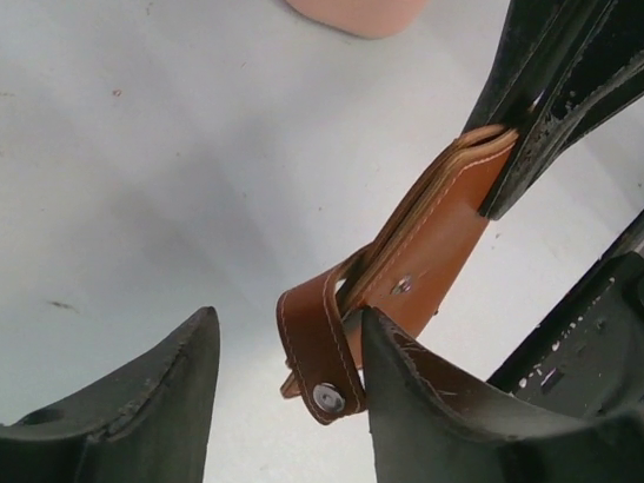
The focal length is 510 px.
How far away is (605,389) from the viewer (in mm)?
306

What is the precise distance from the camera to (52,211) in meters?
0.238

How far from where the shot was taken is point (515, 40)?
0.125 m

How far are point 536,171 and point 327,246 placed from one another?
0.147 meters

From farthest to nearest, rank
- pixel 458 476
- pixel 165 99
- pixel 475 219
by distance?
pixel 165 99 → pixel 475 219 → pixel 458 476

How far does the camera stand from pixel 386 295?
148 millimetres

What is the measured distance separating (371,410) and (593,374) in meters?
0.235

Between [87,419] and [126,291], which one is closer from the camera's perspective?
[87,419]

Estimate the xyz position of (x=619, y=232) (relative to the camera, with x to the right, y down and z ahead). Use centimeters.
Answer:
(19.9, -0.6, 34.9)

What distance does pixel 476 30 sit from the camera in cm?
36.3

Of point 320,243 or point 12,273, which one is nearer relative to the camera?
point 12,273

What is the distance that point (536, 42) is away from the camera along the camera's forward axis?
121 millimetres

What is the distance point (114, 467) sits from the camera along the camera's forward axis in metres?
0.061

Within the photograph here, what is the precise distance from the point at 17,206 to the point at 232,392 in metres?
0.137

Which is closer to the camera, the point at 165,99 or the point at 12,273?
the point at 12,273

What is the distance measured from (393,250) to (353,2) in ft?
0.704

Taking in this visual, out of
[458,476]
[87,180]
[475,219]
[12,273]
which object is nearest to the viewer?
[458,476]

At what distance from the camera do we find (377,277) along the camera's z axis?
0.448 ft

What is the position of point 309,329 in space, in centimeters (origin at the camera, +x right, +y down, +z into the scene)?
(-0.4, 2.4, 13.8)

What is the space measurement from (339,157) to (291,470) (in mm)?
171

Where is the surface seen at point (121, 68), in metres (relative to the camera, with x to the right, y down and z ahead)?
(-0.109, -0.094, 0.271)

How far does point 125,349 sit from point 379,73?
0.732 ft

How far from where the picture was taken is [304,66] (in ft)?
1.013
